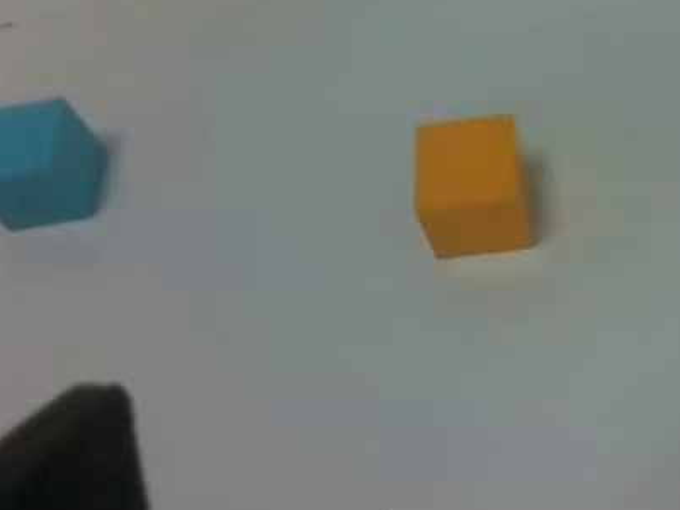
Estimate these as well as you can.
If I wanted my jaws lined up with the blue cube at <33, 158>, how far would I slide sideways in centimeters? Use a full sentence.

Lining my fingers up with the blue cube at <33, 158> takes a sideways move of 15.4 cm to the left.

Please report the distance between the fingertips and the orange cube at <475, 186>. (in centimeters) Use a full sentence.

The distance from the fingertips to the orange cube at <475, 186> is 21.3 cm.

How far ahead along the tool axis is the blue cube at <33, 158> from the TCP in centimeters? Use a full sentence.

The gripper's remaining advance to be level with the blue cube at <33, 158> is 23.9 cm.

